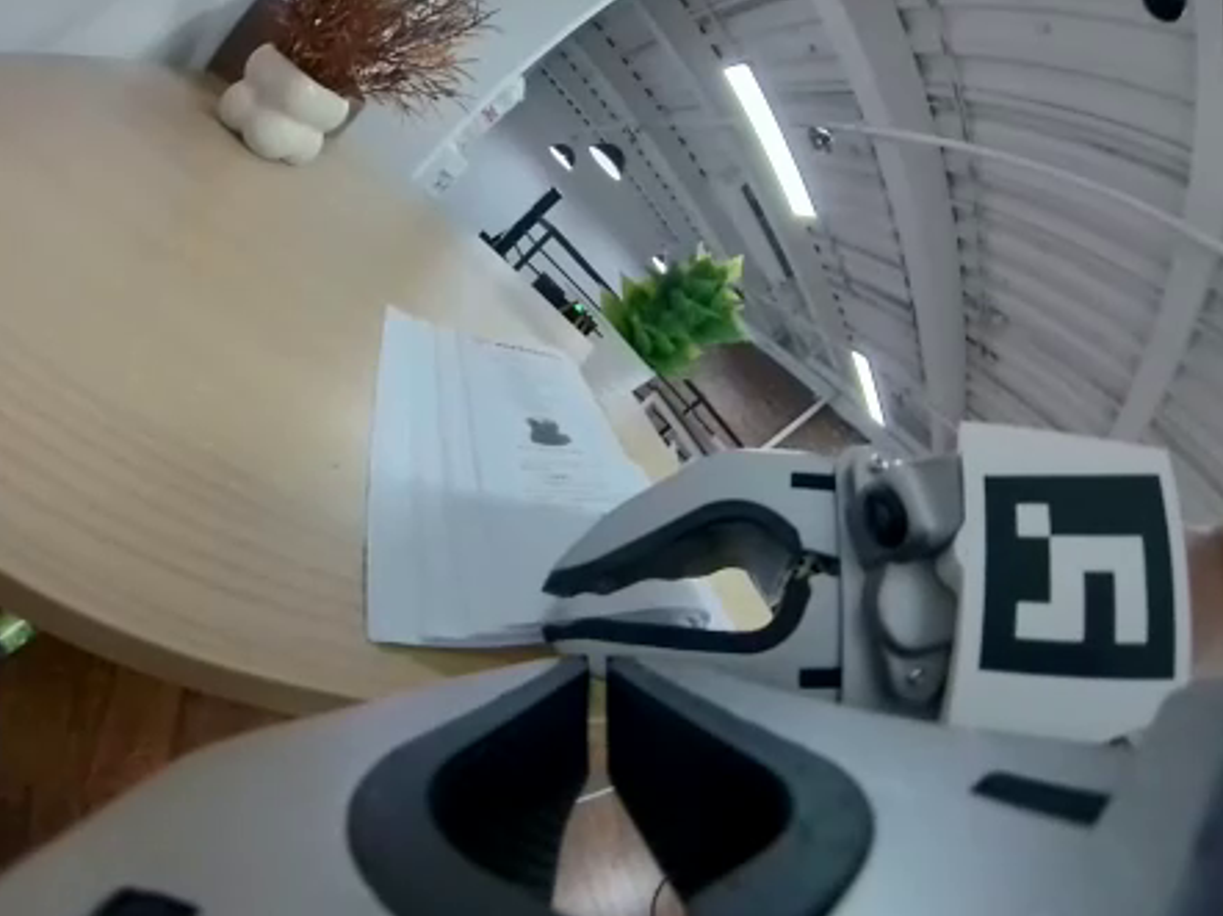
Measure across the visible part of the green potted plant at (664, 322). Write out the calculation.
Real size ≈ 18.7 cm
Opposite edges: (623, 338), (739, 294)
Size in pixels = √((739 - 623)² + (338 - 294)²) = 124 px
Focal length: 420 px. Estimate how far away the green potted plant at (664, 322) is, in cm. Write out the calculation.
Distance from the camera = focal length · real size / size in pixels = 420 · 18.7 / 124 = 63.3 cm
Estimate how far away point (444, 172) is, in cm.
177.1
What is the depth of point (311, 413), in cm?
16.1
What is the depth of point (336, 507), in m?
0.14
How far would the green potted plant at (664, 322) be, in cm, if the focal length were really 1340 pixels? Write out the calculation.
Distance from the camera = focal length · real size / size in pixels = 1340 · 18.7 / 124 = 202.1 cm
